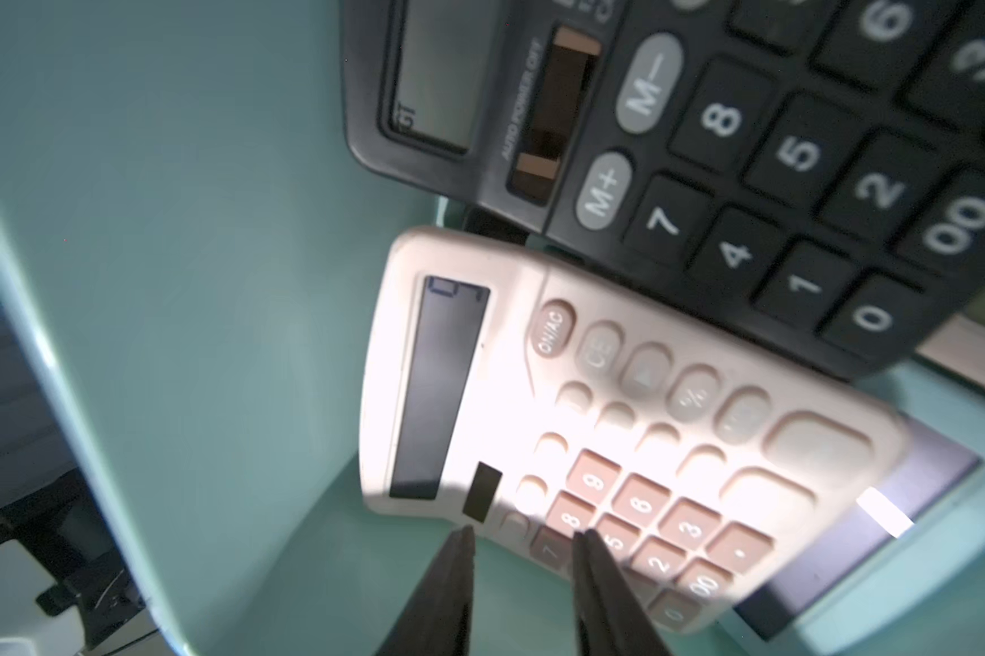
If the camera photo were rotated 180 degrees, which side of the black calculator at pixel <823, 176> would the pink calculator at pixel <646, 441> appear on: left or right?
Answer:
Right
If the picture loses rows of pixels from its bottom, does the pink calculator at pixel <646, 441> outlast the black calculator at pixel <823, 176>?
Answer:
No
If the image were rotated 180 degrees, which side of the black calculator at pixel <823, 176> would the pink calculator at pixel <646, 441> be on, left or right?
Answer:
Right
Is the sign of range_to(the black calculator at pixel <823, 176>) minus range_to(the pink calculator at pixel <646, 441>) positive or negative?
Answer:
Negative
Suppose someone stood far beyond both objects, looking straight back toward the camera. Which would be farther from them, the pink calculator at pixel <646, 441> or the black calculator at pixel <823, 176>?
Answer:
The black calculator
